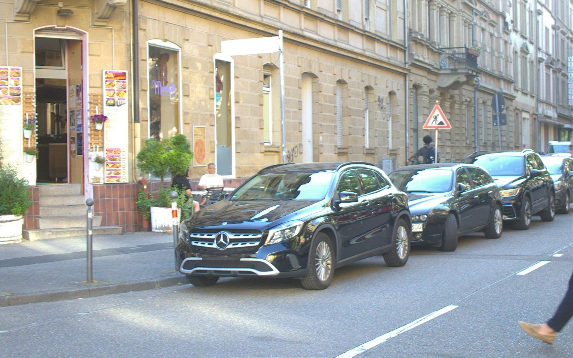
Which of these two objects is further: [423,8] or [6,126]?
[423,8]

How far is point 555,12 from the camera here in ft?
244

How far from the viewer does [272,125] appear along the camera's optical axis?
84.5 ft

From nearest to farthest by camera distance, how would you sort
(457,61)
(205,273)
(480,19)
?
(205,273)
(457,61)
(480,19)

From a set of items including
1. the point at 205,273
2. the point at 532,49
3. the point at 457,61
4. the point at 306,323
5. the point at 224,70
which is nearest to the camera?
the point at 306,323

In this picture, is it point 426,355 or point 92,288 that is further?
point 92,288

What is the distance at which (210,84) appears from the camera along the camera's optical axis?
884 inches

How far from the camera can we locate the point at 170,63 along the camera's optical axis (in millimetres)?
21849

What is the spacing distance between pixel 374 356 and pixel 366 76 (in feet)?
83.1

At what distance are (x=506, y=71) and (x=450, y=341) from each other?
49196 millimetres

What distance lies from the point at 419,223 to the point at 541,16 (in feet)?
189

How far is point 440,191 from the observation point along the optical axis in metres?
19.3

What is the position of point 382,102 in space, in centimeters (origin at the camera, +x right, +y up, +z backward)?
(331, 246, -3466)

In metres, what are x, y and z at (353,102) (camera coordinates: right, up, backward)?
(2.16, 2.26, -31.99)

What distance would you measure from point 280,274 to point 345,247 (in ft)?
3.80

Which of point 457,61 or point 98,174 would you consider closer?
point 98,174

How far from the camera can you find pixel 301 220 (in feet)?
38.4

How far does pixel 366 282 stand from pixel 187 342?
182 inches

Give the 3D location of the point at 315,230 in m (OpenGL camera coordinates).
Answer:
(0.35, -0.62, -11.75)

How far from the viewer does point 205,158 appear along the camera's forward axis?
72.7ft

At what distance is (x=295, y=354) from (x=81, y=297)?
477cm

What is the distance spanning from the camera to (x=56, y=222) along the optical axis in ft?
59.9

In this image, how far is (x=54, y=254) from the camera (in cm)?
1600
